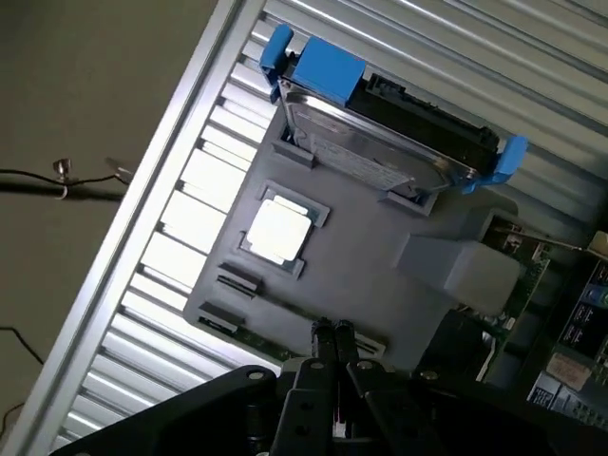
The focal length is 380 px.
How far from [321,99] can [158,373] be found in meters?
0.277

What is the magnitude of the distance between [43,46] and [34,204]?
49.6cm

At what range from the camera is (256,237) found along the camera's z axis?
0.295 meters

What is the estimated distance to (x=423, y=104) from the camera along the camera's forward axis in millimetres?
159

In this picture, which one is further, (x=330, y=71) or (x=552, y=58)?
(x=552, y=58)

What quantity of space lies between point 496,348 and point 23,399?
4.780ft

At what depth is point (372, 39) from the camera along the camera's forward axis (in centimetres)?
31.3

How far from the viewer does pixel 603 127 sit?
1.012ft

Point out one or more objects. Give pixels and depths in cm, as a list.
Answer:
- gray parts tray (365, 252): 30.6 cm

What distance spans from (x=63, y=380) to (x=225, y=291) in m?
0.169

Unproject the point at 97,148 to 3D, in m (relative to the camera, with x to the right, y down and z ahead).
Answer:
(-0.633, -0.258, 1.141)

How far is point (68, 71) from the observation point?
3.762ft

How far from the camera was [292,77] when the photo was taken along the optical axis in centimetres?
15.5

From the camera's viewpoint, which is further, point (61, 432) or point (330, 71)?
point (61, 432)

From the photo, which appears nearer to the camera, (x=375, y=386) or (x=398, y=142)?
(x=375, y=386)

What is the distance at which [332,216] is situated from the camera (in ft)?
1.007

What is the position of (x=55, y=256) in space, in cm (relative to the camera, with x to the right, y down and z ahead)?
(-77.3, 7.4, 115.6)

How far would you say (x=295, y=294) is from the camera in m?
0.309
